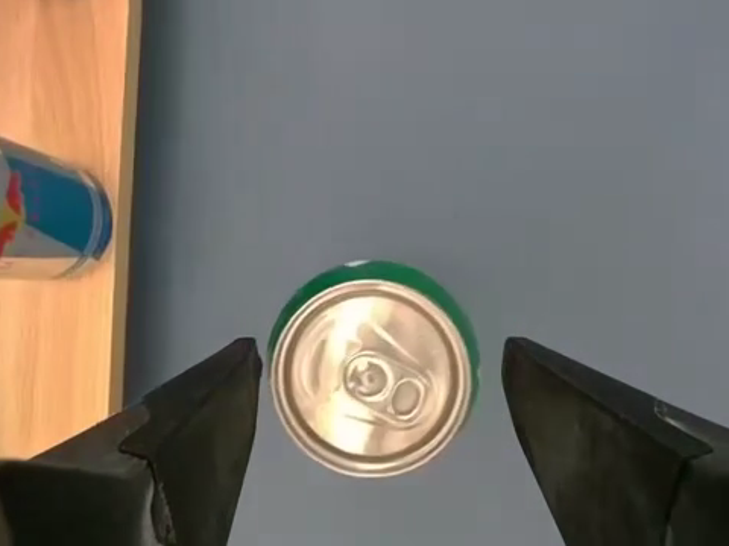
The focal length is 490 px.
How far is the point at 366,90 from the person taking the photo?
0.250 meters

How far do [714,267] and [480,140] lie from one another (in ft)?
0.411

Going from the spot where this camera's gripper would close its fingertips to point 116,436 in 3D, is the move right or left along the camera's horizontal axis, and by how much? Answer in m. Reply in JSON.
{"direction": "left", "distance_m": 0.036}

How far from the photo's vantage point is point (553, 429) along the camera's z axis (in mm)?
87

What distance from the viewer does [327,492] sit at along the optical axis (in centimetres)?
24.3

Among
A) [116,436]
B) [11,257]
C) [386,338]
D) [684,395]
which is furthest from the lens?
[684,395]

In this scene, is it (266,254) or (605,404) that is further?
(266,254)

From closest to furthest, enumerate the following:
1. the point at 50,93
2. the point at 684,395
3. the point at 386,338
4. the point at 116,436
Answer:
1. the point at 116,436
2. the point at 386,338
3. the point at 50,93
4. the point at 684,395

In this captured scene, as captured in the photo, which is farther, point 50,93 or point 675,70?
point 675,70

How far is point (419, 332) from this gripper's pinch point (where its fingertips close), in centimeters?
1.7

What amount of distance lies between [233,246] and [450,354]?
16.0 centimetres

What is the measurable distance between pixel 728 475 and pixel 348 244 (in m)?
0.203

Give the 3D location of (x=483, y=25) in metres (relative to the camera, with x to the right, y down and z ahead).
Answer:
(0.059, -0.123, 0.248)

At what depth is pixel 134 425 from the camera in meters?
0.065

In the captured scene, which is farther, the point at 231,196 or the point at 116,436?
the point at 231,196

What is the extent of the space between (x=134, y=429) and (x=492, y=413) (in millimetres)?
207

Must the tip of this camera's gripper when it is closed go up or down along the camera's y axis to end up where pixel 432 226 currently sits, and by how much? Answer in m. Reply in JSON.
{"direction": "up", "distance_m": 0.043}

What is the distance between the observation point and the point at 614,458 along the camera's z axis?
72mm

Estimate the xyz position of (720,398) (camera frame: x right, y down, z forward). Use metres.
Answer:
(0.167, 0.059, 0.239)

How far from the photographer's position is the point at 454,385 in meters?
0.122

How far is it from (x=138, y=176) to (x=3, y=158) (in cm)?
10.9

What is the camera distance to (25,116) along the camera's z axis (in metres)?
0.214

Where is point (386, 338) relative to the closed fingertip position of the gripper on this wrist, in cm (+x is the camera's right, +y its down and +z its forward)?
(0.2, -0.4, 1.2)

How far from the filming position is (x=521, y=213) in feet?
0.805

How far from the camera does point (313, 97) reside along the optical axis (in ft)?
0.825

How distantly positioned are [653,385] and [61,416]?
0.894 feet

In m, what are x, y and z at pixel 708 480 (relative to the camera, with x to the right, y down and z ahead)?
(0.038, 0.023, 0.057)
